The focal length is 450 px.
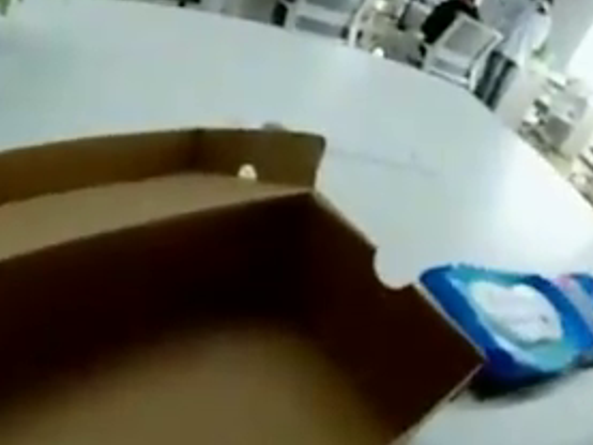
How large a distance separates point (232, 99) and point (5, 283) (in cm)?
45.5

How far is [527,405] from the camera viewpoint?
312mm

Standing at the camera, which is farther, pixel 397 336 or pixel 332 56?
pixel 332 56

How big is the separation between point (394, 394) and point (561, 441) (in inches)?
6.71

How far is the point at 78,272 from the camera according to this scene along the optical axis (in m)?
0.21

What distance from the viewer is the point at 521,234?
561mm

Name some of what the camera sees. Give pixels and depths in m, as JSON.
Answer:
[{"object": "brown cardboard shoe box", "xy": [138, 433], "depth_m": 0.215}]

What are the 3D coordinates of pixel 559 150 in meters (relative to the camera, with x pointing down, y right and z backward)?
(-0.787, 2.562, -3.929)

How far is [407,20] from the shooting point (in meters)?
3.56

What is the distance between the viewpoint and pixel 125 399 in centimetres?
22.9

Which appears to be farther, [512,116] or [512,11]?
[512,116]

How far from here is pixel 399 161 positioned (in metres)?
0.60

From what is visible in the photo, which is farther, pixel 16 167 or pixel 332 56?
pixel 332 56

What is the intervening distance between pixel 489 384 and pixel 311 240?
185 mm

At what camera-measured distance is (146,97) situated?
0.53 meters

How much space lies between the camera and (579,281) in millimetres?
409

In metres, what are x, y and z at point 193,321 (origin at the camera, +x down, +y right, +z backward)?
(0.063, -0.068, -0.287)

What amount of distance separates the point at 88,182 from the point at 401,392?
27.8 cm
